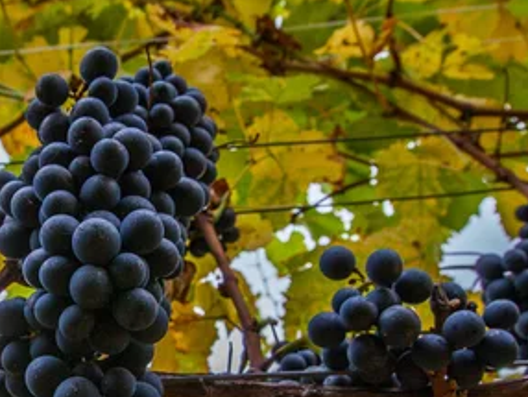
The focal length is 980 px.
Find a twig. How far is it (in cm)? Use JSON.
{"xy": [233, 292], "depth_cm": 55.4}
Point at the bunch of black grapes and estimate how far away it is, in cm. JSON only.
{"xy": [95, 292], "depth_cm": 34.7}
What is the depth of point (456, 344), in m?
0.412
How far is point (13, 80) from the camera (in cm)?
72.0
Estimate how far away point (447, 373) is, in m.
0.423
